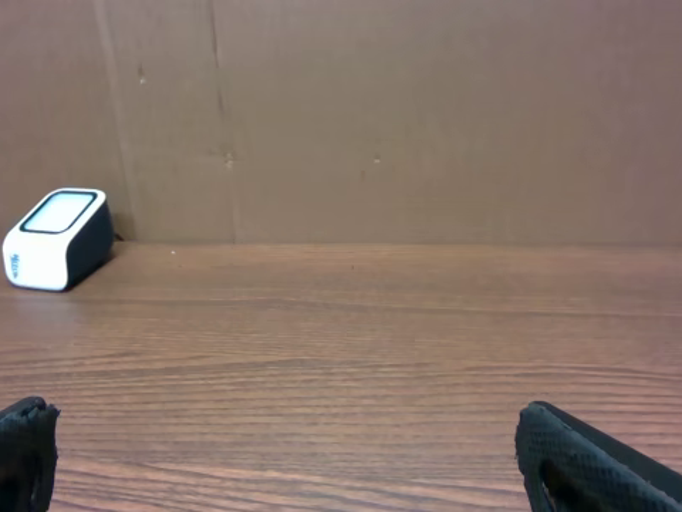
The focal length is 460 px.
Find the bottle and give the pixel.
No bottle in view, so I can't say.
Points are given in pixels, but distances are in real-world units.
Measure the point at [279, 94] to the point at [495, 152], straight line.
Best guess: 27.7 cm.
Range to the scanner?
50.0 cm or so.
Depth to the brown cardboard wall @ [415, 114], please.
Roughly 57.1 cm from the viewpoint.
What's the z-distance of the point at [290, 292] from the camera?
The camera is 51.6 cm from the point at [290, 292].
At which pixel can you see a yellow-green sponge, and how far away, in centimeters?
I don't see a yellow-green sponge.
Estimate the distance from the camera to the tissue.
I can't answer that: there isn't a tissue in the photo.
